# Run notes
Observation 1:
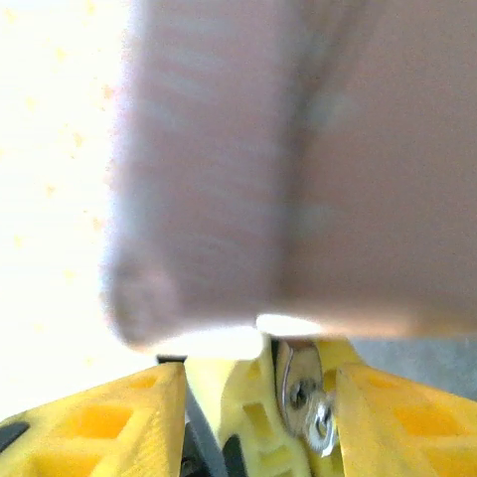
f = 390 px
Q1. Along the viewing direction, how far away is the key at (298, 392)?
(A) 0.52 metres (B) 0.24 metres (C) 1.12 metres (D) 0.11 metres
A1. (D) 0.11 metres

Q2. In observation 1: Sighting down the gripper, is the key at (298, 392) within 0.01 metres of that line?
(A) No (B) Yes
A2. (A) No

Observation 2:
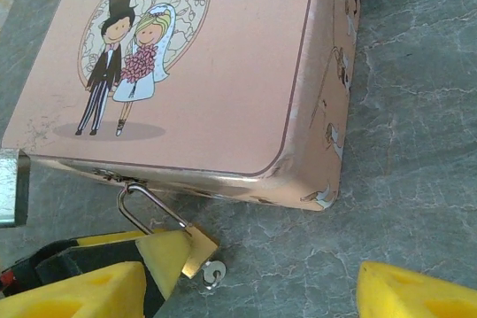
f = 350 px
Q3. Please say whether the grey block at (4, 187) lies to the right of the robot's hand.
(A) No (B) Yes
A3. (A) No

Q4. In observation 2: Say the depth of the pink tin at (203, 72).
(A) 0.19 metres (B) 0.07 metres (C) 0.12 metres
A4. (A) 0.19 metres

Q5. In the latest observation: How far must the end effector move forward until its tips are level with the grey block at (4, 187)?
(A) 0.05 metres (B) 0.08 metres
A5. (B) 0.08 metres

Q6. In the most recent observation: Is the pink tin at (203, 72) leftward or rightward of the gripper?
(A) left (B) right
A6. (A) left

